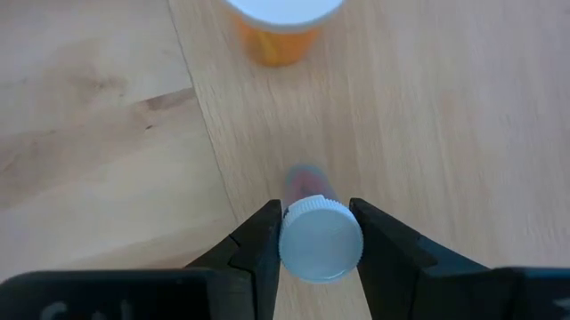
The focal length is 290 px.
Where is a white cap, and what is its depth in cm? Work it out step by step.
Location: (321, 244)
Edges: (304, 279), (337, 202)
Span in the image = sqrt((337 - 304)**2 + (279 - 202)**2) = 84 px
Actual span ~ 2.5 cm
Distance from the camera = focal length * actual span / span in the image = 290 * 2.5 / 84 = 8.6 cm
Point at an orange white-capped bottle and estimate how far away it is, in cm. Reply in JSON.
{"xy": [278, 23], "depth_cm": 7.8}
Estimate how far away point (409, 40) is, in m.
0.145
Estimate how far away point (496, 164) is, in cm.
15.5
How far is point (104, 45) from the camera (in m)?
0.175
